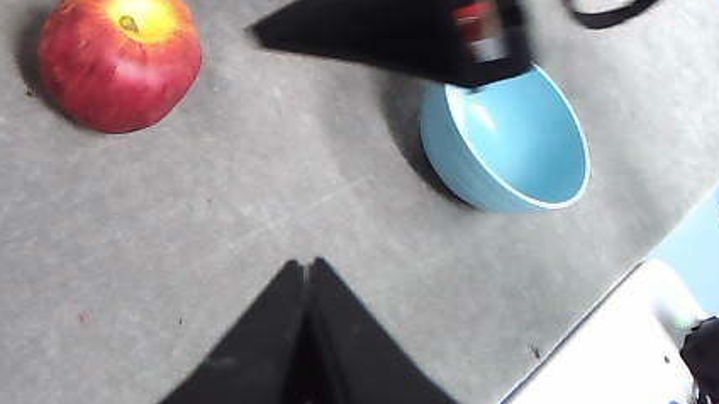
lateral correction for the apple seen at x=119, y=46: Left.
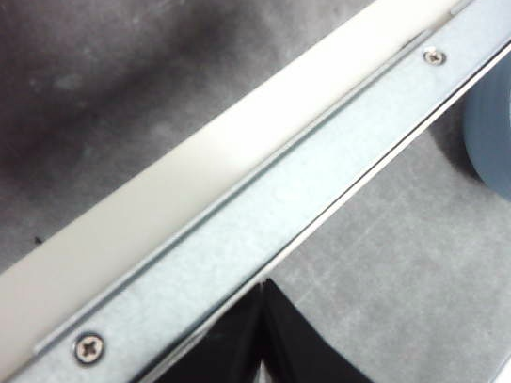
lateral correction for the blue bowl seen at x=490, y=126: Right.
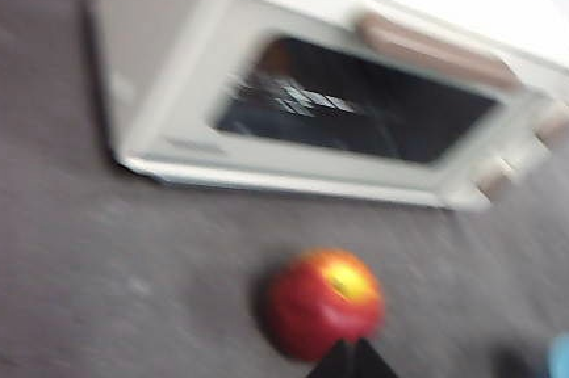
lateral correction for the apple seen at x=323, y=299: Left.
